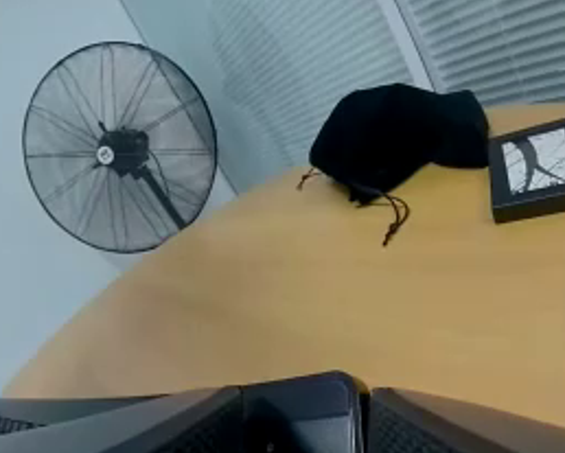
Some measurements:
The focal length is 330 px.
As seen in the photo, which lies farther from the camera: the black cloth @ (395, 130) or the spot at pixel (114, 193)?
the spot at pixel (114, 193)
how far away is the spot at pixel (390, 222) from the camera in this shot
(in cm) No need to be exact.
30 cm
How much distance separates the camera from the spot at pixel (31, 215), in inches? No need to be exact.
50 in
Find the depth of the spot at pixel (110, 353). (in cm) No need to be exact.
38 cm
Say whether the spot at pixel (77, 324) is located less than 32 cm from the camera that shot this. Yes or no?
no
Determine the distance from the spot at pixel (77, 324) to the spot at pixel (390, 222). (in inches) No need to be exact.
23 in
